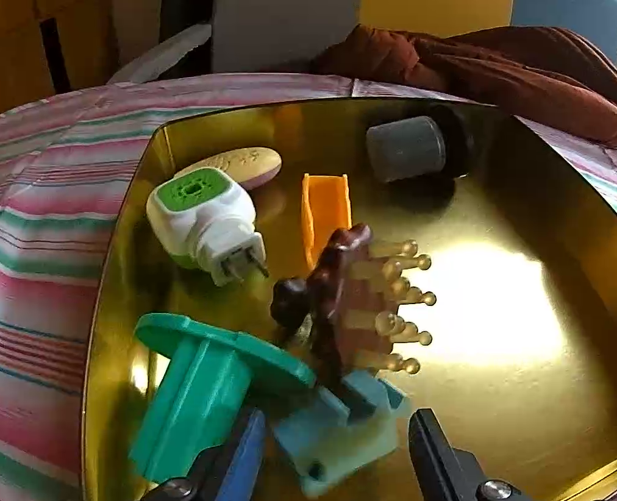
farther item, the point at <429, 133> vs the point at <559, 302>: the point at <429, 133>
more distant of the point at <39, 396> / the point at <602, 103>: the point at <602, 103>
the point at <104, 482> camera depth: 9.1 cm
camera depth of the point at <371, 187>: 26.8 cm
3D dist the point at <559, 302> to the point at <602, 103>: 38.6 cm
